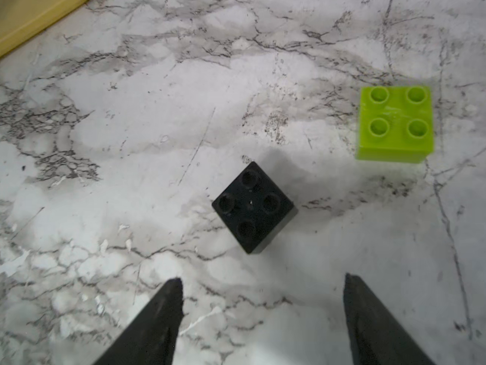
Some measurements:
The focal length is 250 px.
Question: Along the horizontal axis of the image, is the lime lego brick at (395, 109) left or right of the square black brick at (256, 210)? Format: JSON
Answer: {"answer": "right"}

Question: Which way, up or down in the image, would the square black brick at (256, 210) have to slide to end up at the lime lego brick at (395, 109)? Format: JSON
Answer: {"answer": "up"}

